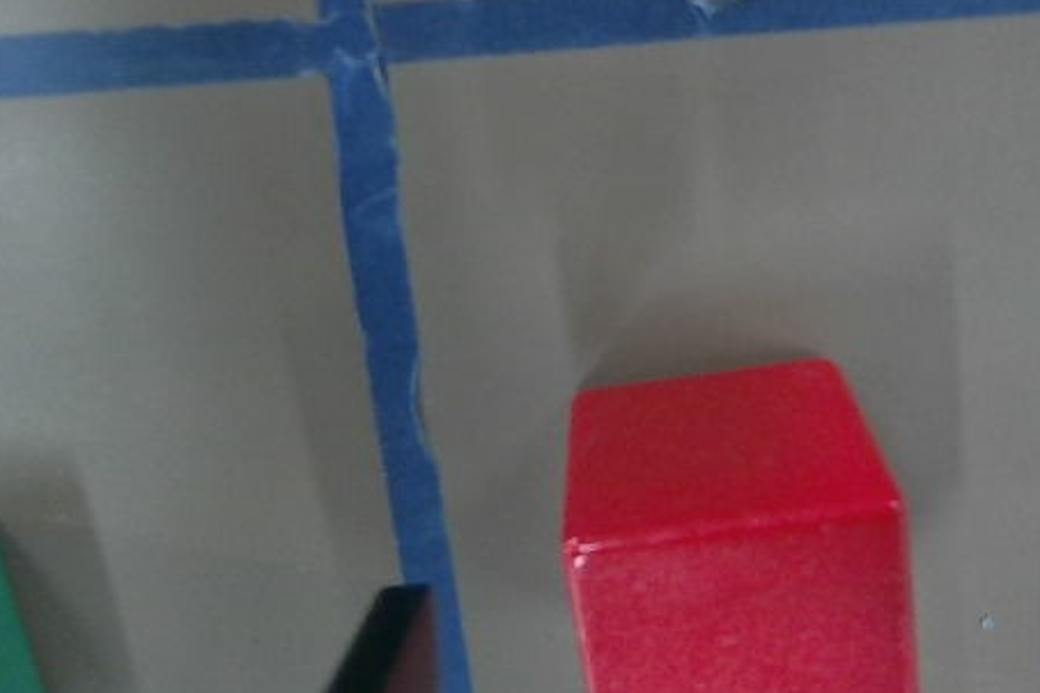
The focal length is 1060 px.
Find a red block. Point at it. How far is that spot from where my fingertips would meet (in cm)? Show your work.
Where the fingertips would meet: at (733, 610), depth ≈ 16.0 cm
Red block: at (733, 517), depth ≈ 15.3 cm
Ahead = object depth − fingertip depth = 15.3 − 16.0 = -0.7 cm
Right of the fingertips ≈ -0.1 cm
Down from the fingertips ≈ -1.6 cm
Total distance = √(ahead² + right² + down²) = √((-0.7)² + (-0.1)² + (-1.6)²) = 1.7 cm
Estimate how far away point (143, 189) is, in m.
0.179
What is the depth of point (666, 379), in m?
0.195
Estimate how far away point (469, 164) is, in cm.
18.1
